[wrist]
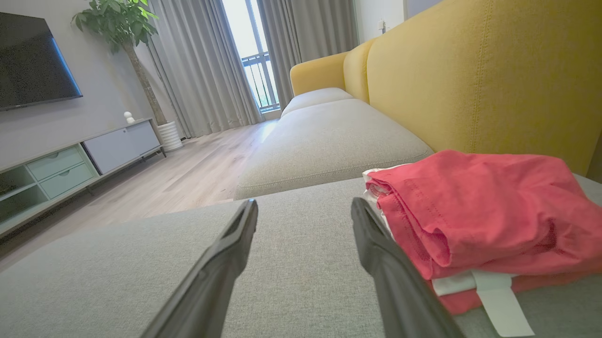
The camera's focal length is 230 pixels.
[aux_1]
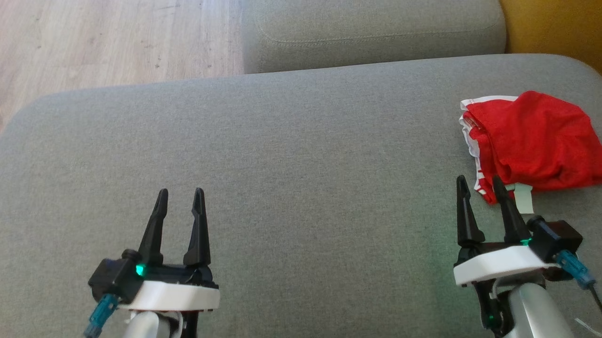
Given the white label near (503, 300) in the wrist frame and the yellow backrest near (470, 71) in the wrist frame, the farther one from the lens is the yellow backrest.
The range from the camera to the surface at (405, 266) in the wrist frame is 7 centimetres.
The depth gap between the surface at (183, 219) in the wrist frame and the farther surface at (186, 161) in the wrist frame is 202 centimetres.
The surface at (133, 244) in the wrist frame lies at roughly 37 centimetres from the camera.
